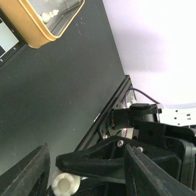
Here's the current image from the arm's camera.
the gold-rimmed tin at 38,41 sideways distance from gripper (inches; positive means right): -3
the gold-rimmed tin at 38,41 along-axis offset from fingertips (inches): 8
